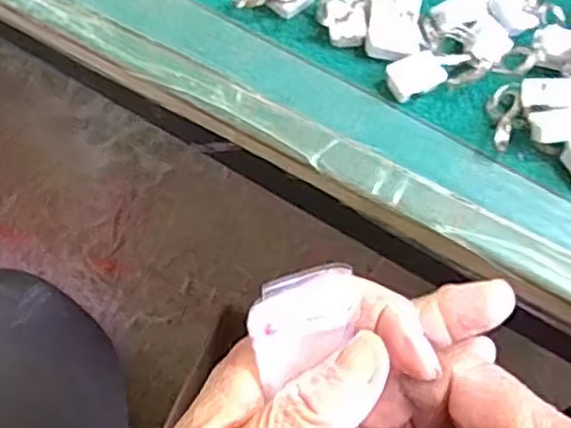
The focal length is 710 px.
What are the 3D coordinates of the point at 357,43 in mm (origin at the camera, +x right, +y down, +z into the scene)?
(40, -95, 394)

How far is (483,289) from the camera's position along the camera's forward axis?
0.244 meters

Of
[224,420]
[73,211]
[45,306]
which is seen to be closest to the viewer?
[224,420]

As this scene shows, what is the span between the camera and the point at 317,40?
1.316 ft

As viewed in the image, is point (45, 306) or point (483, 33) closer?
point (483, 33)

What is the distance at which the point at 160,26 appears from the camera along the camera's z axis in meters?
0.396

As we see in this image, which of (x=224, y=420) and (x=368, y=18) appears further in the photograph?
(x=368, y=18)

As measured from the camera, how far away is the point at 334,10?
1.263 ft

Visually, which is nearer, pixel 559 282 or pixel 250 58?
pixel 559 282

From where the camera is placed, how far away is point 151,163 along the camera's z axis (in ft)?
3.246

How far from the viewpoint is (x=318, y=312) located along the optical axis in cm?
22.2

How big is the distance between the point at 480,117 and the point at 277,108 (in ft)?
0.354

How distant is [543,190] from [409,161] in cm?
6.7

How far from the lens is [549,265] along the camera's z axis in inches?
13.61

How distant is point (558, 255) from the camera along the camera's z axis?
13.67 inches

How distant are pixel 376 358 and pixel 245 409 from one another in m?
0.042

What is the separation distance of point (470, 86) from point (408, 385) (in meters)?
0.206

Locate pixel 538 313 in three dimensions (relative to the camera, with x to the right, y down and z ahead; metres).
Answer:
(0.125, 0.049, 0.356)

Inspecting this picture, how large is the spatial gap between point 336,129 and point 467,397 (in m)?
0.183

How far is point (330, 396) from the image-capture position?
0.688ft

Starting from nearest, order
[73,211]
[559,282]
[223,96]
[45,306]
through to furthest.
[559,282] → [223,96] → [45,306] → [73,211]

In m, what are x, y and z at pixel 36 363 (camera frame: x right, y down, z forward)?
(-0.143, 0.086, 0.403)

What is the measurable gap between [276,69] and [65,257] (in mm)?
628
